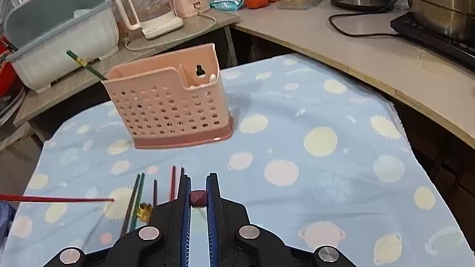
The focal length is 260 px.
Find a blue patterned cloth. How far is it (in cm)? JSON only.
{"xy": [317, 158], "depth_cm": 32.9}
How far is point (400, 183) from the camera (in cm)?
24.7
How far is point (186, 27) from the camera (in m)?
0.82
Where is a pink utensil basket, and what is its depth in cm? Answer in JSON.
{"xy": [166, 101], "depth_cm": 39.0}
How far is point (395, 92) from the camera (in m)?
0.35
